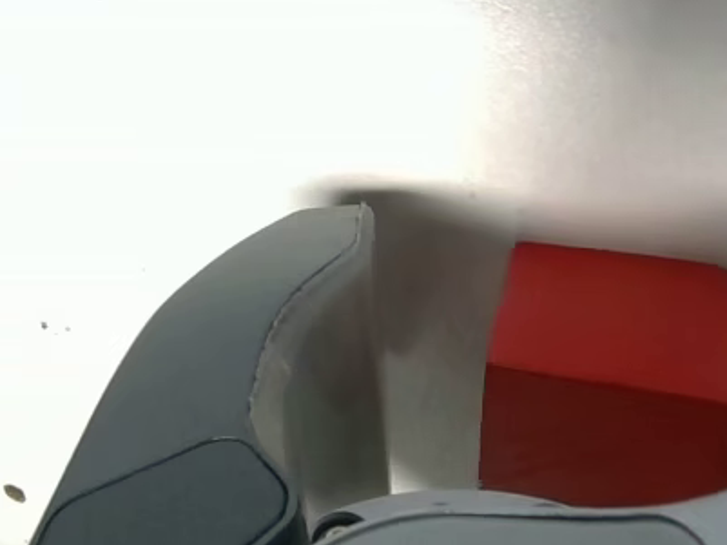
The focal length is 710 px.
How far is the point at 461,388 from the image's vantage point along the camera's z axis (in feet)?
0.53

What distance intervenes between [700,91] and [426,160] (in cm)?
4.8

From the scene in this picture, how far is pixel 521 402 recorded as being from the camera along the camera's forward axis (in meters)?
0.11

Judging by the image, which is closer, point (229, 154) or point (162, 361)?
point (162, 361)

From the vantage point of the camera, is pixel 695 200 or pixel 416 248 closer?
pixel 695 200

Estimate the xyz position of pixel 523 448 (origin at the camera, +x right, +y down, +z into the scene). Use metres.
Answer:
(0.026, 0.029, 0.116)

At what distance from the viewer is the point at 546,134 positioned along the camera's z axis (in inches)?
4.96

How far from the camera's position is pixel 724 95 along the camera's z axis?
11.4 cm

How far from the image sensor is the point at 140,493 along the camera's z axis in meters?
0.07

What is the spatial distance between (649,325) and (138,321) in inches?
4.89

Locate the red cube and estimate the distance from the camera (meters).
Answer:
(624, 368), 0.107 meters

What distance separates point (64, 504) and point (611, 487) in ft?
0.27

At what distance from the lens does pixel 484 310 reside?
5.89 inches

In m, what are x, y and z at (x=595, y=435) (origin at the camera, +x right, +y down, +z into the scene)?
(0.036, 0.025, 0.110)

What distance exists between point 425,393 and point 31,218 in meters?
0.10

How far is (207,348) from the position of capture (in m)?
0.09

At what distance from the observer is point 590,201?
0.427 feet

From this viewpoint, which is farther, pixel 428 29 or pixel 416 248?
pixel 416 248
